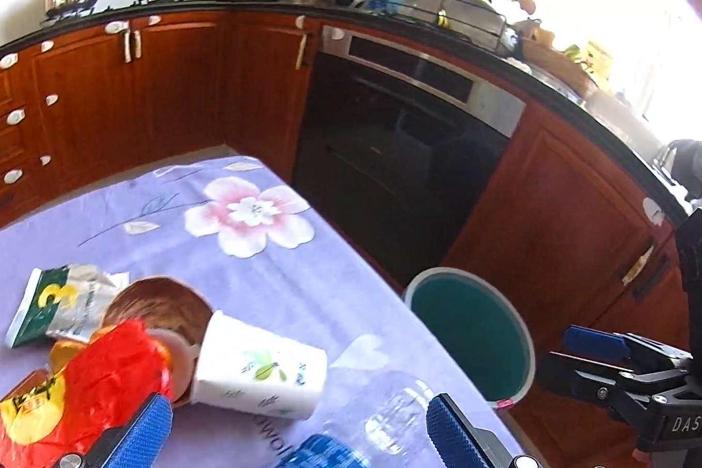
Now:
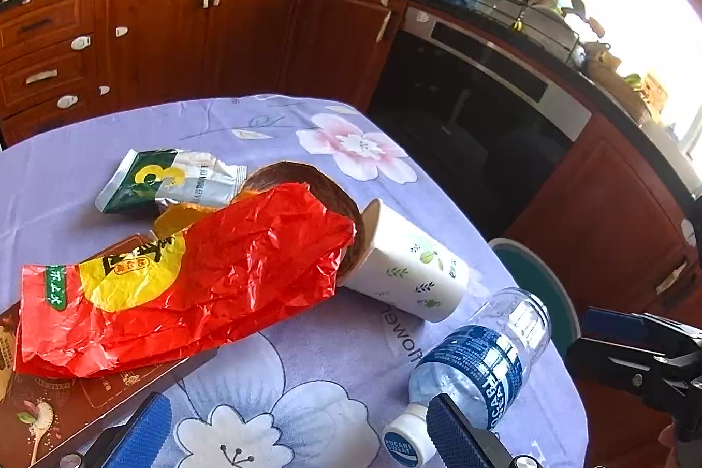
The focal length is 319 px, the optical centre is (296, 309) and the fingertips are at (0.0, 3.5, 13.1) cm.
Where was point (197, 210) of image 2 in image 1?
[71, 348]
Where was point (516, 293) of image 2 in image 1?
[403, 371]
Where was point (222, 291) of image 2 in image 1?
[87, 430]
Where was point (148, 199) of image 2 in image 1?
[46, 328]
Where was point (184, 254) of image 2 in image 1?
[64, 393]
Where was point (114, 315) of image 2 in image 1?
[26, 448]
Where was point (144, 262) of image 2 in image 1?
[40, 401]
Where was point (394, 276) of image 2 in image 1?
[231, 397]
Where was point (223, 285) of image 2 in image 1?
[87, 424]
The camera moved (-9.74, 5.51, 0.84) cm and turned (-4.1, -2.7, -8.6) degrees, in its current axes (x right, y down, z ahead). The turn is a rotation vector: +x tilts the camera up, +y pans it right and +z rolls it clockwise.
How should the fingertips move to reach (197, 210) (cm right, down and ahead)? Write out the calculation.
Same point in image 1: (71, 348)
Lens distortion: too large to triangulate
Depth ≈ 19.6 cm
Right of the camera ≈ -6.6 cm
Down from the camera ≈ -6.5 cm
From the fingertips = (right, down, depth) − fingertips = (-6.6, -6.5, 19.6) − (0.0, 3.5, 13.1) = (-6.6, -10.0, 6.5) cm
Between the fingers? no
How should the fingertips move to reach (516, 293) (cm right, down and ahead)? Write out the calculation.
Same point in image 1: (403, 371)
Lens distortion: too large to triangulate
Depth ≈ 19.4 cm
Right of the camera ≈ 16.2 cm
Down from the camera ≈ -1.2 cm
From the fingertips = (right, down, depth) − fingertips = (16.2, -1.2, 19.4) − (0.0, 3.5, 13.1) = (16.2, -4.7, 6.3) cm
Between the fingers? no
